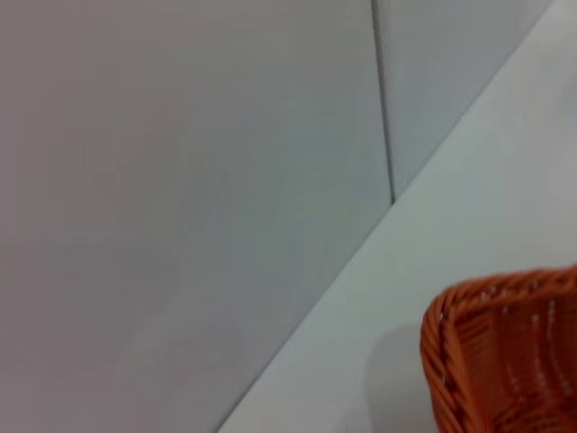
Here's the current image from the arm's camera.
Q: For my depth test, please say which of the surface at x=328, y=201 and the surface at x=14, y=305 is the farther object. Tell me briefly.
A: The surface at x=328, y=201 is farther.
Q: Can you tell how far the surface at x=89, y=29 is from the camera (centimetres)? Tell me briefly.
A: 17.8 centimeters, roughly.
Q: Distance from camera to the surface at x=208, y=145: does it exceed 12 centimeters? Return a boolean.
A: true
